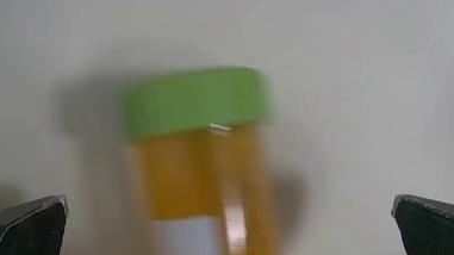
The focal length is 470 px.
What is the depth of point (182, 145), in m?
0.10
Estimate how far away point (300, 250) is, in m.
0.12
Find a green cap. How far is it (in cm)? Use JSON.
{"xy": [181, 101], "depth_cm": 9.8}
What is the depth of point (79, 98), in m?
0.12
